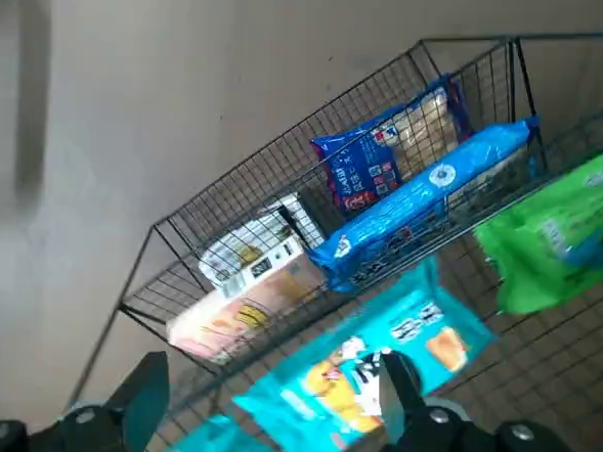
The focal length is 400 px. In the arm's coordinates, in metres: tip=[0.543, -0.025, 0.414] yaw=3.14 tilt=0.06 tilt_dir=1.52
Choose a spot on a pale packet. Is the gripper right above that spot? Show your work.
Pale packet: pixel (247, 291)
Spot straight below the gripper: (290, 239)
Offset right in the image ≈ -0.040 m
Offset up in the image ≈ -0.047 m
Image right, in the arm's axes = (cos(yaw), sin(yaw)) = (cos(3.14), sin(3.14)) = (-1.000, 0.002)
Image up, in the arm's axes = (-sin(yaw), cos(yaw)) = (-0.002, -1.000)
Move = offset right * image right + offset up * image up = -0.040 * (-1.000, 0.002) + (-0.047) * (-0.002, -1.000) = (0.040, 0.047) m
Target = tip + move = (0.543, -0.025) + (0.040, 0.047) = (0.583, 0.022) m
Length of the move = sqrt(0.040^2 + 0.047^2) = 0.062 m
Lined up (within 0.02 m)? 0.062 >= 0.02, so no
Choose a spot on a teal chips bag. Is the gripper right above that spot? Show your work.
Teal chips bag: pixel (368, 382)
Spot straight below the gripper: (290, 239)
Offset right in the image ≈ 0.041 m
Offset up in the image ≈ -0.025 m
Image right, in the arm's axes = (cos(yaw), sin(yaw)) = (cos(3.14), sin(3.14)) = (-1.000, 0.002)
Image up, in the arm's axes = (-sin(yaw), cos(yaw)) = (-0.002, -1.000)
Move = offset right * image right + offset up * image up = 0.041 * (-1.000, 0.002) + (-0.025) * (-0.002, -1.000) = (-0.041, 0.025) m
Target = tip + move = (0.543, -0.025) + (-0.041, 0.025) = (0.502, 0.000) m
Length of the move = sqrt((-0.041)^2 + 0.025^2) = 0.048 m
Lined up (within 0.02 m)? 0.048 >= 0.02, so no
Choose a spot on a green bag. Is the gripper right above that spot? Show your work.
Green bag: pixel (563, 230)
Spot straight below the gripper: (290, 239)
Offset right in the image ≈ 0.119 m
Offset up in the image ≈ 0.047 m
Image right, in the arm's axes = (cos(yaw), sin(yaw)) = (cos(3.14), sin(3.14)) = (-1.000, 0.002)
Image up, in the arm's axes = (-sin(yaw), cos(yaw)) = (-0.002, -1.000)
Move = offset right * image right + offset up * image up = 0.119 * (-1.000, 0.002) + 0.047 * (-0.002, -1.000) = (-0.119, -0.047) m
Target = tip + move = (0.543, -0.025) + (-0.119, -0.047) = (0.424, -0.072) m
Length of the move = sqrt((-0.119)^2 + (-0.047)^2) = 0.128 m
Lined up (within 0.02 m)? 0.128 >= 0.02, so no
